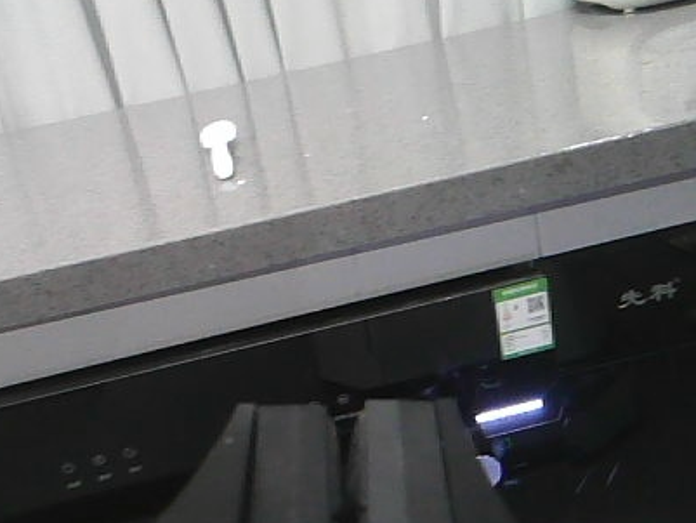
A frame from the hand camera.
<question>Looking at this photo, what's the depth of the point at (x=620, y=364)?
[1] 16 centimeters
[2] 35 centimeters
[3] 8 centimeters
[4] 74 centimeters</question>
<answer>[4] 74 centimeters</answer>
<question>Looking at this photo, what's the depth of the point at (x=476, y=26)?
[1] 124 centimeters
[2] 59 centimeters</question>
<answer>[1] 124 centimeters</answer>
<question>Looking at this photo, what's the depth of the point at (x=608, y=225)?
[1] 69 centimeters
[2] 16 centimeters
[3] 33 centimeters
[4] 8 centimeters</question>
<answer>[1] 69 centimeters</answer>
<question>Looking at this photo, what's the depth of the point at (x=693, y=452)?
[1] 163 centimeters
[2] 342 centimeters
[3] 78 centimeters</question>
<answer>[3] 78 centimeters</answer>
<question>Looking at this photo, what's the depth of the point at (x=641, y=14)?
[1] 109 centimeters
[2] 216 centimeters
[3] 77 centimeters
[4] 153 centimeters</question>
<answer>[1] 109 centimeters</answer>
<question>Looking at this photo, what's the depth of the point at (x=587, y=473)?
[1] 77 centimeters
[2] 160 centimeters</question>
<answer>[1] 77 centimeters</answer>
